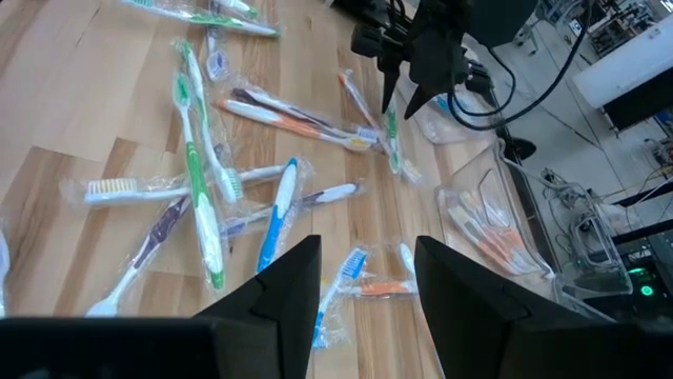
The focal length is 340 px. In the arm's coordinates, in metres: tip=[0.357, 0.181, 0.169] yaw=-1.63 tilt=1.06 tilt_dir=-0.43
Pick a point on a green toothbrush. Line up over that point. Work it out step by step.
Green toothbrush: at (391, 142)
Going straight down, the gripper lands at: (210, 341)
Error right in the image ≈ 0.180 m
Error up in the image ≈ 0.259 m
Image right, in the arm's axes = (cos(yaw), sin(yaw)) = (cos(-1.63), sin(-1.63)) = (-0.059, -0.998)
Image up, in the arm's axes = (-sin(yaw), cos(yaw)) = (0.998, -0.059)
Move = error right × image right + error up × image up = 0.180 × (-0.059, -0.998) + 0.259 × (0.998, -0.059) = (0.248, -0.195) m
Goal = tip + move = (0.357, 0.181) + (0.248, -0.195) = (0.605, -0.014) m
Length of the move = √(0.248² + (-0.195)²) = 0.315 m
Already lined up (within 0.02 m)? 0.315 ≥ 0.02, so no
